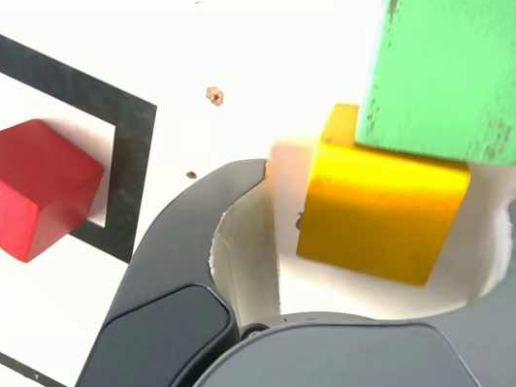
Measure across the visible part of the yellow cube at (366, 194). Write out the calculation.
True size ≈ 4.0 cm
Edges: (310, 174), (451, 224)
Apparent size = √((451 - 310)² + (224 - 174)²) = 150 px
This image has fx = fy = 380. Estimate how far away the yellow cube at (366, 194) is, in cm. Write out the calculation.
Depth = focal length × true size / apparent size = 380 × 4.0 / 150 = 10.1 cm
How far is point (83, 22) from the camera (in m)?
0.147
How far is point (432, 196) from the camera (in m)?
0.099
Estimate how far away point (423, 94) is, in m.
0.089
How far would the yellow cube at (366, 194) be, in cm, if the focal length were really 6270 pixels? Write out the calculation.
Depth = focal length × true size / apparent size = 6270 × 4.0 / 150 = 167.2 cm
